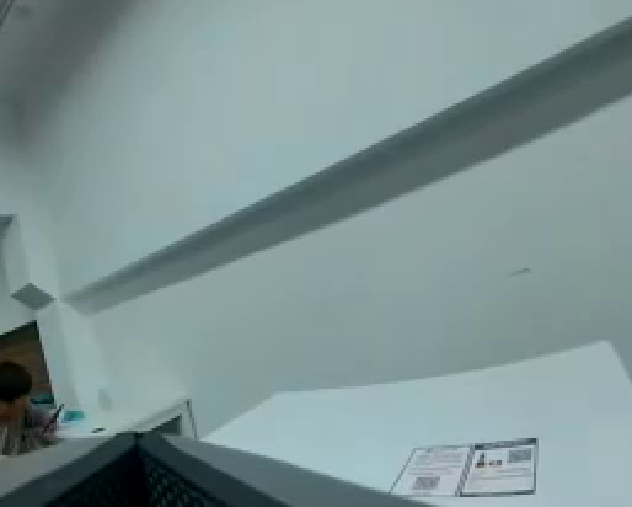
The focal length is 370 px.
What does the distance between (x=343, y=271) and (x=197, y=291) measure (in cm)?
70.3

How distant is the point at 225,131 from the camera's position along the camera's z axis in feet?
4.547

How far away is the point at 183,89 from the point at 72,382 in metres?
1.873

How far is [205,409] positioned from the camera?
171.1cm

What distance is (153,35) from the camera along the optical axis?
1490 mm

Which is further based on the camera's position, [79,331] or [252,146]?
[79,331]

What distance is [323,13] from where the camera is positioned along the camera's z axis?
1191mm

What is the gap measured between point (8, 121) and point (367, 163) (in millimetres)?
2521

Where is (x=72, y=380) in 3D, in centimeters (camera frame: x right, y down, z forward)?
(-145.5, 83.0, 189.9)

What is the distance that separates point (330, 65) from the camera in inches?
47.30

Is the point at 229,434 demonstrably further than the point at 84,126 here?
No

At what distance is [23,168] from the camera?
6.620ft

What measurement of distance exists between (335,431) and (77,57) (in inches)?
92.95

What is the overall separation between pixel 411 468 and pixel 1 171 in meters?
2.767

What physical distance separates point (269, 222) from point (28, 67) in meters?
2.121

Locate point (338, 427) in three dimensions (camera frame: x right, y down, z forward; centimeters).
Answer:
(3.1, 17.7, 38.3)

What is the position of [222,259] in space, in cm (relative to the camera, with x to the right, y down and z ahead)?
(-40.0, 2.7, 160.7)

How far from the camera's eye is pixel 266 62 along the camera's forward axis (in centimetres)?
129.1

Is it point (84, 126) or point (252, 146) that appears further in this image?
point (84, 126)

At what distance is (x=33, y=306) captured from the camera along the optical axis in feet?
6.754

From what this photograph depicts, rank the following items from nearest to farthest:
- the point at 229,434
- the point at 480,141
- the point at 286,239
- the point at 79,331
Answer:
the point at 229,434
the point at 480,141
the point at 286,239
the point at 79,331

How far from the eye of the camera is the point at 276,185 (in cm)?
131.7

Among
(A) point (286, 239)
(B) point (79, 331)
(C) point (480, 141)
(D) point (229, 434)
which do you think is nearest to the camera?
(D) point (229, 434)
